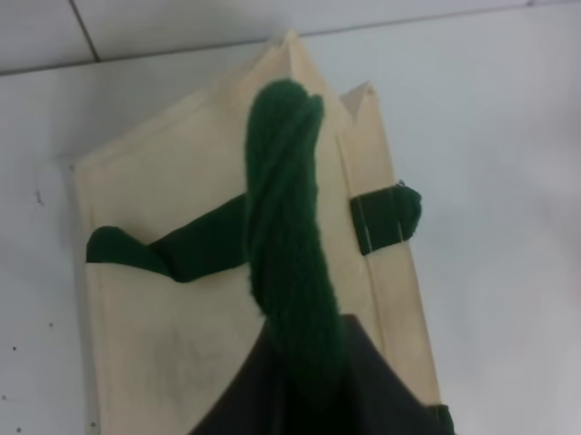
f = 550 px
<question>Depth estimate for the bag near 173,310, please. Use meters. Answer 'NOT_FOUND' if you can't see it.</question>
<answer>0.407 m</answer>
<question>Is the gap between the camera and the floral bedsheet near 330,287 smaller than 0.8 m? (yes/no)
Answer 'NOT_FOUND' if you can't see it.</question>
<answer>NOT_FOUND</answer>
